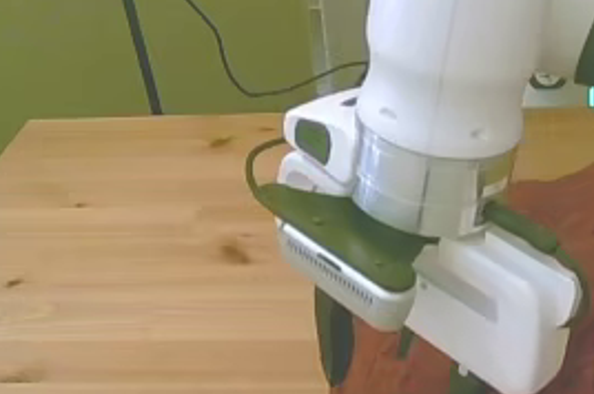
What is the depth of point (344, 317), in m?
0.563
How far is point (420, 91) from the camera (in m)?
0.411
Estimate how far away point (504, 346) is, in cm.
45.2
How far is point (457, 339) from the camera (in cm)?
47.5
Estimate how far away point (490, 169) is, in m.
0.437
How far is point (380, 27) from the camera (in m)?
0.411
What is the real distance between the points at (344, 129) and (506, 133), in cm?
8.7
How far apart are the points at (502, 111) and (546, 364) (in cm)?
13.7
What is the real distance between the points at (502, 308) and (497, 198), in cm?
5.7
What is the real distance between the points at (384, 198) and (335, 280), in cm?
12.0
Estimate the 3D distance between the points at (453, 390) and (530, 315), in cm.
9.2
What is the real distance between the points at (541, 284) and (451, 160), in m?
0.078
